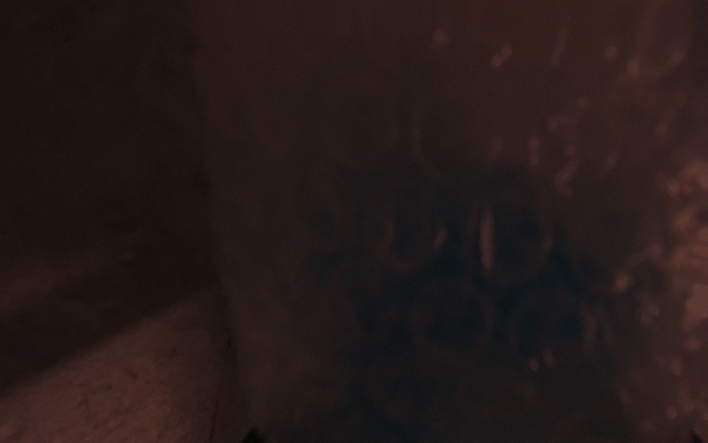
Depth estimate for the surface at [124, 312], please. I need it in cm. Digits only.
12.3
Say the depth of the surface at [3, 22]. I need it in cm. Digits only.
10.0
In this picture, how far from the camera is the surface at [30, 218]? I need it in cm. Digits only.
11.1
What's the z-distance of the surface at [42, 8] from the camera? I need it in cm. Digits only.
10.2
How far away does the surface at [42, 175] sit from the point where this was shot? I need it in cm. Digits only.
11.0
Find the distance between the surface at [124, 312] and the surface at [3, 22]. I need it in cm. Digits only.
5.5
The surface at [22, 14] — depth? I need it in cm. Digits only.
10.1
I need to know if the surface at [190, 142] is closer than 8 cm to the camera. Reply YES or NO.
NO.
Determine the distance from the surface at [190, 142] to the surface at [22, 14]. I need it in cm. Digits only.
3.4
